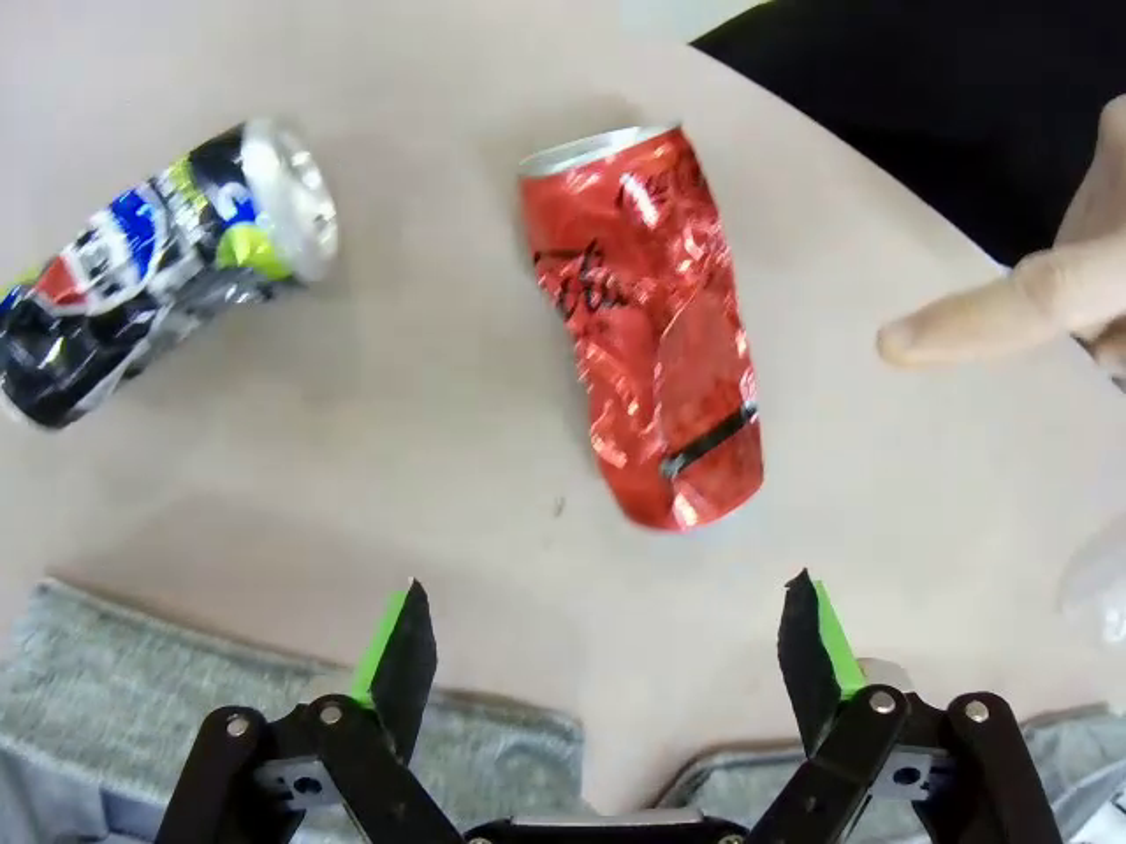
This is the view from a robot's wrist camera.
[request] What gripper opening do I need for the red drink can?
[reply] about 5.2 cm
